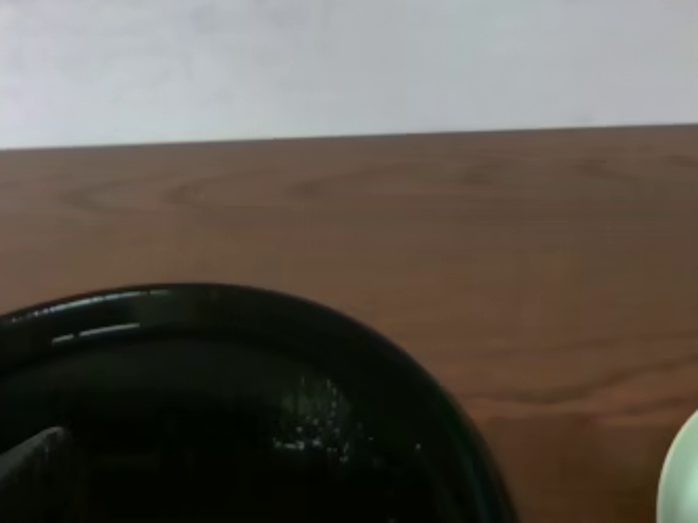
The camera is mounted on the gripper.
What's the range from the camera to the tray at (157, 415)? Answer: 13.7in
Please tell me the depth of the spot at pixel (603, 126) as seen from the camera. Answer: 24.1in
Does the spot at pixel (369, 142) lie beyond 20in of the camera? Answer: Yes
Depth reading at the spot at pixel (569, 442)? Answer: 12.5in
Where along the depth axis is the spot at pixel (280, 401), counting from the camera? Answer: 13.3in
